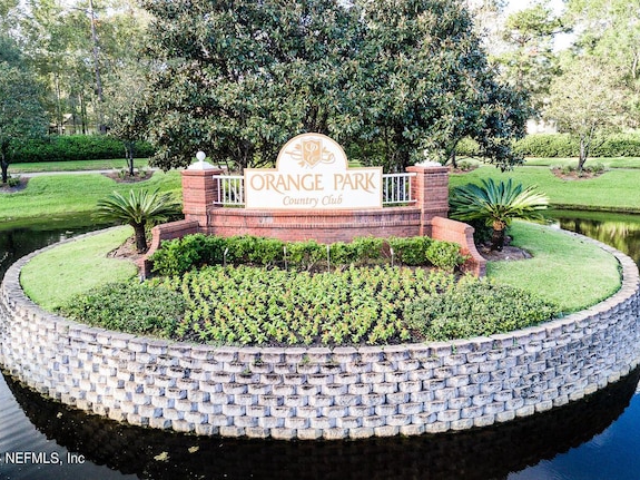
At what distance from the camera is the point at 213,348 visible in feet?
19.6

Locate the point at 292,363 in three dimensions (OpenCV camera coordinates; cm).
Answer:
(-30, 134, 578)

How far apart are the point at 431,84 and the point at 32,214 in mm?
16221

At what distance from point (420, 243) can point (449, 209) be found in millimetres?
1670

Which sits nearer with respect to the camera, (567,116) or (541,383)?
(541,383)

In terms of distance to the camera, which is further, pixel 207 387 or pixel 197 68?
pixel 197 68

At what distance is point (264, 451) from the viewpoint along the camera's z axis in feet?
18.3

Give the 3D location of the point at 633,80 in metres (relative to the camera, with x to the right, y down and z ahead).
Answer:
(19.38, -9.83, 33.06)

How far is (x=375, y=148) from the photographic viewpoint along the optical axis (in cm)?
1369

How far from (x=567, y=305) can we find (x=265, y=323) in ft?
13.3

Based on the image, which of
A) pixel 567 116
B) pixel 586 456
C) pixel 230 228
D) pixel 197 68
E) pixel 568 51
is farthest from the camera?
pixel 568 51

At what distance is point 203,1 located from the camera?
11.5m

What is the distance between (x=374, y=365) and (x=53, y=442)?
3.63m

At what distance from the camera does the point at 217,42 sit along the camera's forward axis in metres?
11.2

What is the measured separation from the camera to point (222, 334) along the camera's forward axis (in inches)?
250

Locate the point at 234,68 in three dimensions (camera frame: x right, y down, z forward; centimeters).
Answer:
(-188, -376, 1166)

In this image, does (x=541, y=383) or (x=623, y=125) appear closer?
(x=541, y=383)

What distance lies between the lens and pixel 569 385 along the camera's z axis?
21.5 ft

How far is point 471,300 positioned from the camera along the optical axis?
23.2 ft

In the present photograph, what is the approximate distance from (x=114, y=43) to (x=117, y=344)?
37305 mm

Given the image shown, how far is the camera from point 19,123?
21.2 m

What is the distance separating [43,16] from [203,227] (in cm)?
3500

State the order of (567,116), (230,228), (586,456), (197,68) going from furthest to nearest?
(567,116) → (197,68) → (230,228) → (586,456)
